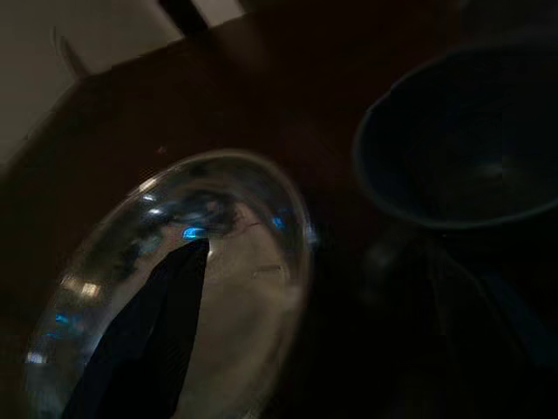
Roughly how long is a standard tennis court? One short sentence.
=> A standard tennis court is about 23.8 metres long.
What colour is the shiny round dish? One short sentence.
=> The shiny round dish is silver.
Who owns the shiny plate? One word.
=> Unknown
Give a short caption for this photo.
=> Shiny dish and dark bowl in dim light
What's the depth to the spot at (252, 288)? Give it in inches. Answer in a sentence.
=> It's about 8.0 in away.
